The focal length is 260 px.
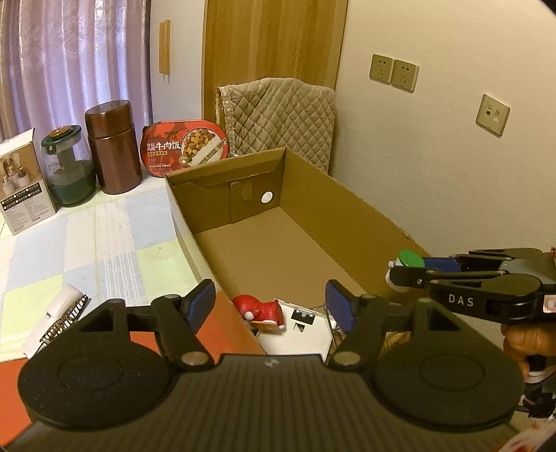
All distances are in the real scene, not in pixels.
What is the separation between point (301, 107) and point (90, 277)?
0.717 metres

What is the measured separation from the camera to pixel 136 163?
52.8 cm

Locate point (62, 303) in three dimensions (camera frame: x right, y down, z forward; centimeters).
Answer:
(-30.9, 12.1, 27.5)

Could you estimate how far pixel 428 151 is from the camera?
660mm

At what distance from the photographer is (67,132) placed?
15.86 inches

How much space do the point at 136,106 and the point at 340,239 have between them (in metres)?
1.361

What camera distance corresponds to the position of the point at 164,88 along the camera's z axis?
0.911 meters

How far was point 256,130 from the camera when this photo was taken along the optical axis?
70.4cm

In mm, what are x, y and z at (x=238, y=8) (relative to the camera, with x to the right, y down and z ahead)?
(-88, -557, 503)

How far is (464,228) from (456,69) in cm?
46.7

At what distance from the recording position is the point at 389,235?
0.306 metres

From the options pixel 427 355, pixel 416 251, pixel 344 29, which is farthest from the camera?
pixel 344 29

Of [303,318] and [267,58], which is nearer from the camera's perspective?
[303,318]

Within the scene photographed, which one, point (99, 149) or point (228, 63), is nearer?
point (99, 149)

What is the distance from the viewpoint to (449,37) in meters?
0.449

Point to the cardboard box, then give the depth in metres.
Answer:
[348,209], 0.361 metres

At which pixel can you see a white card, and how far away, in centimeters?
(302, 329), 30.4 centimeters

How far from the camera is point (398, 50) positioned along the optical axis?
1.983 feet

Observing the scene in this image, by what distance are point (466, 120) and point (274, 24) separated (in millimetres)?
602
